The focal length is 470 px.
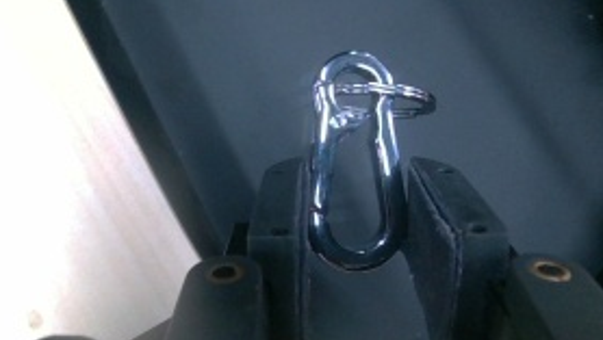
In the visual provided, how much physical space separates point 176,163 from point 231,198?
2.1cm

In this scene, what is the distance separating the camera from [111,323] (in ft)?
0.511

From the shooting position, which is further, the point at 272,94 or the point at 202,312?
the point at 272,94

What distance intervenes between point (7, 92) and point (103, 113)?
0.033 meters

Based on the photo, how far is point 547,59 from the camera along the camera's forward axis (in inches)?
6.06

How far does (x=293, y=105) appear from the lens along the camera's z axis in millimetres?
156

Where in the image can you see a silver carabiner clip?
(354, 172)

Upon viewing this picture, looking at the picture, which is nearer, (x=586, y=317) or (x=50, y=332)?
(x=586, y=317)

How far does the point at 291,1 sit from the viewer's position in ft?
0.515

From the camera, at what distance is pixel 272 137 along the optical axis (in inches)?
6.14

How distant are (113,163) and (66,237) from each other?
1.13 inches

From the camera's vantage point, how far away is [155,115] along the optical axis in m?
0.157

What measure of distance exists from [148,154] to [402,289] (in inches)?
3.71

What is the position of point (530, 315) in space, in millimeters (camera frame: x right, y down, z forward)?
(31, 19, 62)

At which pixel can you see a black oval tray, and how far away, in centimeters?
[530, 29], 15.4 centimeters

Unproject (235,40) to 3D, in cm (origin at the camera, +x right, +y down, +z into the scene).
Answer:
(-2.2, -4.3, 15.7)

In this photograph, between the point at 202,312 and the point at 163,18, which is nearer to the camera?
the point at 202,312

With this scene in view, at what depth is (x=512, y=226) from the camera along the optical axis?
153 mm

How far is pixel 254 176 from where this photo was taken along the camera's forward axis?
15.6 cm
